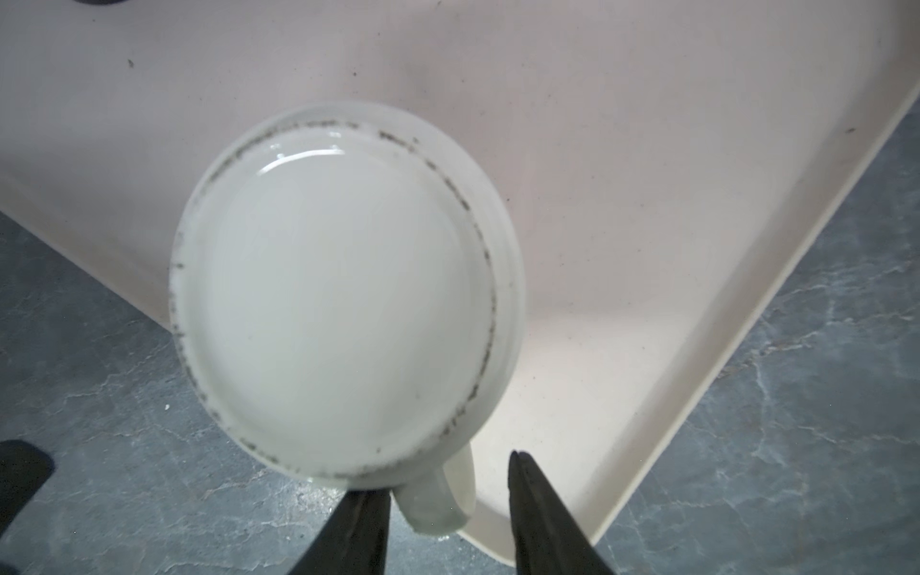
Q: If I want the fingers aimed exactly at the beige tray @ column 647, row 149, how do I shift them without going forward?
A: 8.5 cm to the right, 7.5 cm up
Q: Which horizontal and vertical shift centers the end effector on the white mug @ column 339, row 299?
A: 2.2 cm to the left, 5.5 cm up
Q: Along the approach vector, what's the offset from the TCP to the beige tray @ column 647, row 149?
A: 8.1 cm
